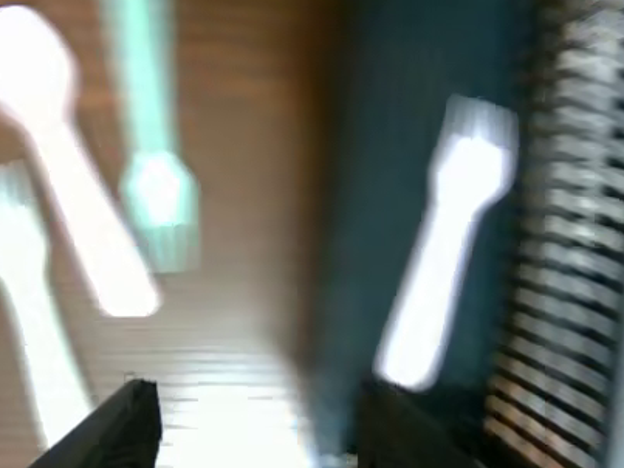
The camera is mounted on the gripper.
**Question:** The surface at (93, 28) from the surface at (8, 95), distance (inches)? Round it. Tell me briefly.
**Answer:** 2 inches or so.

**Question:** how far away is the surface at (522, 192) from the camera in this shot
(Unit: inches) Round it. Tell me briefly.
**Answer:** Depth: 12 inches.

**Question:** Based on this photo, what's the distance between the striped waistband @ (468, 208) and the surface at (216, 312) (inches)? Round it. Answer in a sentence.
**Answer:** I don't see the striped waistband anywhere in the frame.

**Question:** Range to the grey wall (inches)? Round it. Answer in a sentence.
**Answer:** I can't answer that: there isn't a grey wall in the photo.

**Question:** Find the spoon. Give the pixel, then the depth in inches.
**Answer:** (47, 151), 9 inches

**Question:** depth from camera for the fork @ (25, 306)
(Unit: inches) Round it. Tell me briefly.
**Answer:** About 9 inches from the camera.

